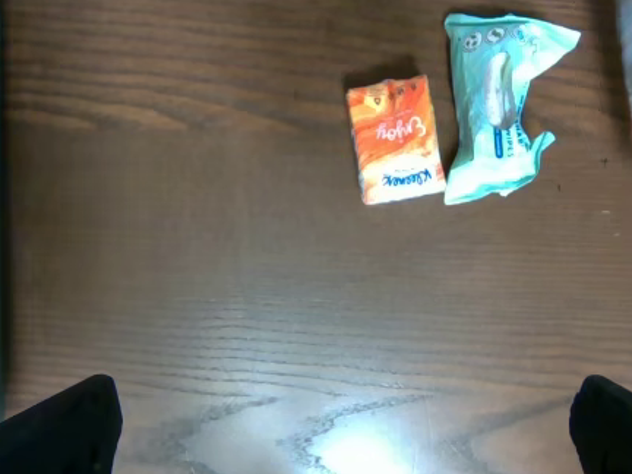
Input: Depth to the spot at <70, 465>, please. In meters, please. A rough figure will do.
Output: About 0.09 m from the camera.
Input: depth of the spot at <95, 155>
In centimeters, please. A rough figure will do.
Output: Looks like 33 cm.
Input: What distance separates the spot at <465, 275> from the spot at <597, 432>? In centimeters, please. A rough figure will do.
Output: Close to 25 cm.
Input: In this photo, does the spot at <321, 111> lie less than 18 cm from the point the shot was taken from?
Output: No
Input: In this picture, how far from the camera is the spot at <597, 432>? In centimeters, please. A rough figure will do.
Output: About 8 cm.
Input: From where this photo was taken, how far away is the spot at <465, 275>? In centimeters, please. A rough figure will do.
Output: It's roughly 32 cm from the lens.
